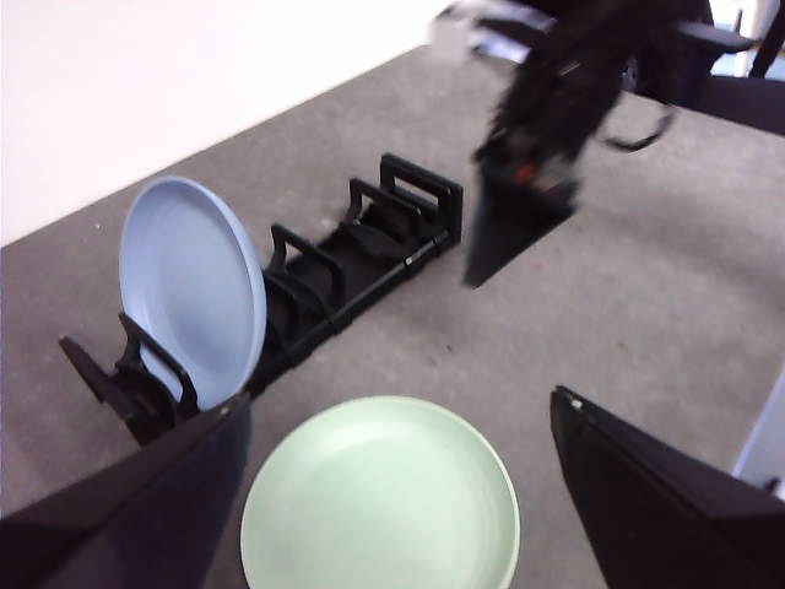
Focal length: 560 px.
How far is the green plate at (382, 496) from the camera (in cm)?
42.1
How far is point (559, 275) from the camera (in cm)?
61.3
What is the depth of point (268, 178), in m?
0.78
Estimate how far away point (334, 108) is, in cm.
92.0
